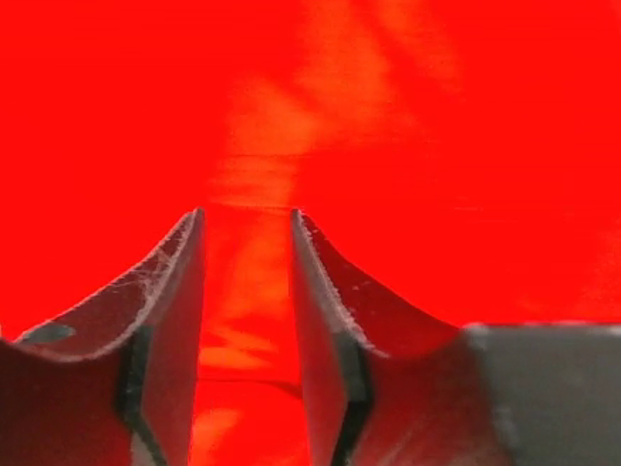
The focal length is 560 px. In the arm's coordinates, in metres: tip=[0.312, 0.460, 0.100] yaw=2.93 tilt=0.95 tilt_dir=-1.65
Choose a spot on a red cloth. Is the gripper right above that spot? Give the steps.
Red cloth: at (412, 24)
Going straight down, the gripper lands at: (285, 214)
Offset right in the image ~ 0.053 m
Offset up in the image ~ 0.074 m
Image right, in the arm's axes = (cos(yaw), sin(yaw)) = (cos(2.93), sin(2.93)) = (-0.978, 0.210)
Image up, in the arm's axes = (-sin(yaw), cos(yaw)) = (-0.210, -0.978)
Move = offset right * image right + offset up * image up = 0.053 * (-0.978, 0.210) + 0.074 * (-0.210, -0.978) = (-0.067, -0.061) m
Target = tip + move = (0.312, 0.460) + (-0.067, -0.061) = (0.245, 0.399) m
Distance to move = sqrt((-0.067)**2 + (-0.061)**2) = 0.091 m
Lined up (within 0.02 m)? 0.091 >= 0.02, so no
